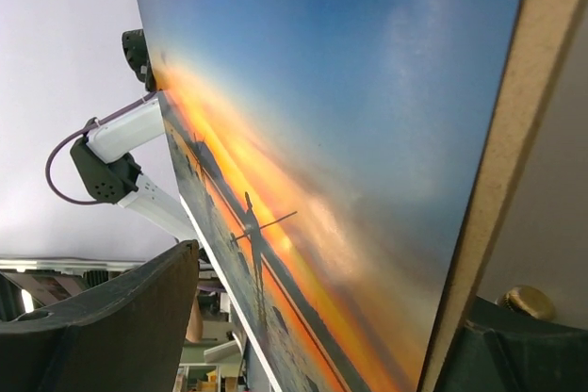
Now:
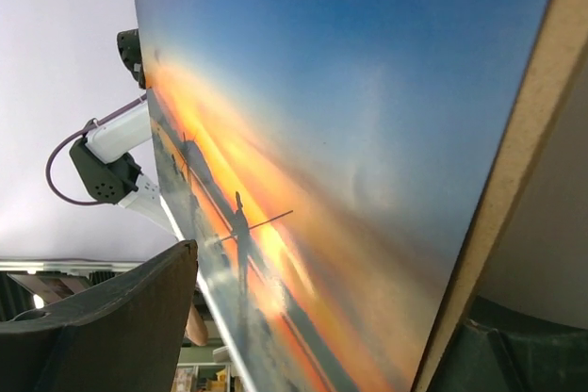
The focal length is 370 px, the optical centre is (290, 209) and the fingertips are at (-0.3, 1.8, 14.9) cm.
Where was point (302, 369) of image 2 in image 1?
[318, 366]
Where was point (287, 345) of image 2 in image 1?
[303, 342]
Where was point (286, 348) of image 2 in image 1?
[303, 345]
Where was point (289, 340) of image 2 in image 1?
[304, 338]
